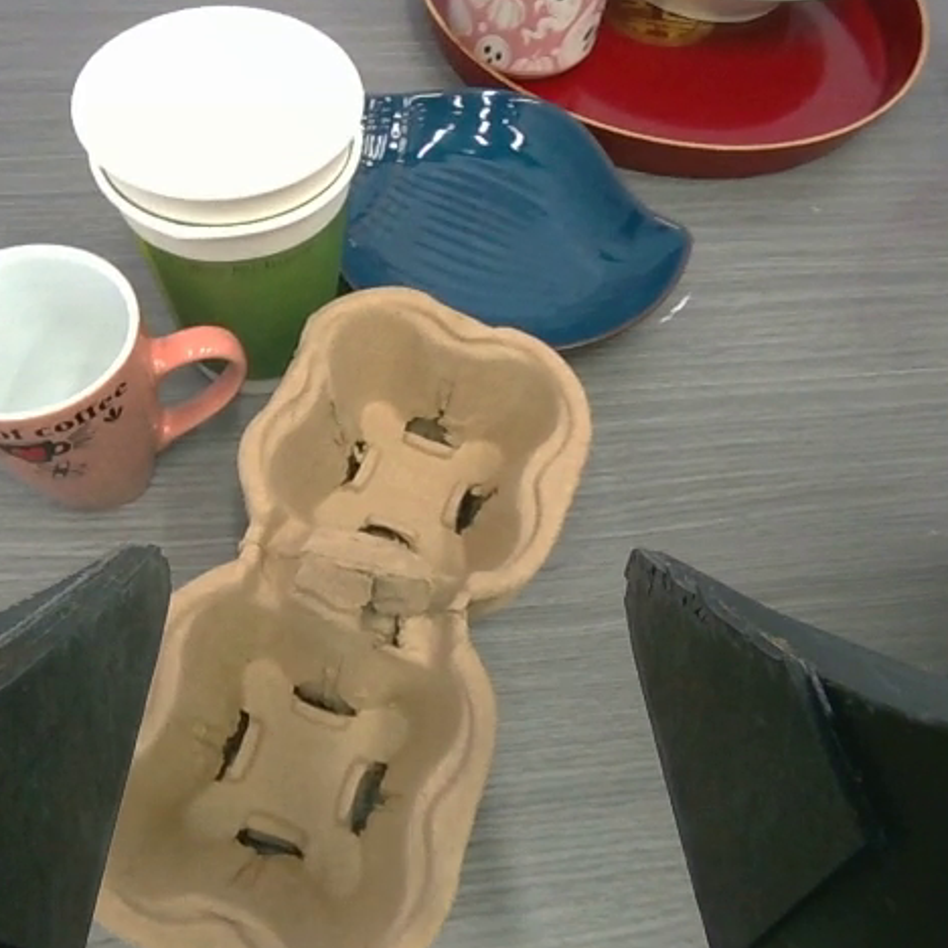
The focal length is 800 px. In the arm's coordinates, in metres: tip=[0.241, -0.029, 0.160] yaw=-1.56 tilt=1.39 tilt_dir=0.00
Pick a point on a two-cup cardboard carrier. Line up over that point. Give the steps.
Two-cup cardboard carrier: pixel (373, 592)
Spot straight below the gripper: (380, 710)
Gap right in the picture ≈ -0.004 m
Gap up in the picture ≈ 0.024 m
Picture right, in the arm's axes = (cos(yaw), sin(yaw)) = (cos(-1.56), sin(-1.56)) = (0.011, -1.000)
Picture up, in the arm's axes = (-sin(yaw), cos(yaw)) = (1.000, 0.011)
Move = gap right · picture right + gap up · picture up = -0.004 · (0.011, -1.000) + 0.024 · (1.000, 0.011) = (0.024, 0.004) m
Target = tip + move = (0.241, -0.029) + (0.024, 0.004) = (0.265, -0.025) m
Distance to move = √(0.024² + 0.004²) = 0.024 m
Lined up to begin with (within 0.02 m)? 0.024 ≥ 0.02, so no
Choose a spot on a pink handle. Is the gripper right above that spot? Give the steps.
Pink handle: pixel (229, 355)
Spot straight below the gripper: (380, 710)
Gap right in the picture ≈ -0.054 m
Gap up in the picture ≈ 0.111 m
Picture right, in the arm's axes = (cos(yaw), sin(yaw)) = (cos(-1.56), sin(-1.56)) = (0.011, -1.000)
Picture up, in the arm's axes = (-sin(yaw), cos(yaw)) = (1.000, 0.011)
Move = gap right · picture right + gap up · picture up = -0.054 · (0.011, -1.000) + 0.111 · (1.000, 0.011) = (0.110, 0.055) m
Target = tip + move = (0.241, -0.029) + (0.110, 0.055) = (0.351, 0.026) m
Distance to move = √(0.110² + 0.055²) = 0.123 m
Lined up (within 0.02 m)? 0.123 ≥ 0.02, so no
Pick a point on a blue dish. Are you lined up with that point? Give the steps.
Blue dish: pixel (513, 203)
Spot straight below the gripper: (380, 710)
Gap right in the picture ≈ 0.063 m
Gap up in the picture ≈ 0.249 m
Picture right, in the arm's axes = (cos(yaw), sin(yaw)) = (cos(-1.56), sin(-1.56)) = (0.011, -1.000)
Picture up, in the arm's axes = (-sin(yaw), cos(yaw)) = (1.000, 0.011)
Move = gap right · picture right + gap up · picture up = 0.063 · (0.011, -1.000) + 0.249 · (1.000, 0.011) = (0.250, -0.060) m
Target = tip + move = (0.241, -0.029) + (0.250, -0.060) = (0.491, -0.089) m
Distance to move = √(0.250² + (-0.060)²) = 0.257 m
Lined up (within 0.02 m)? 0.257 ≥ 0.02, so no
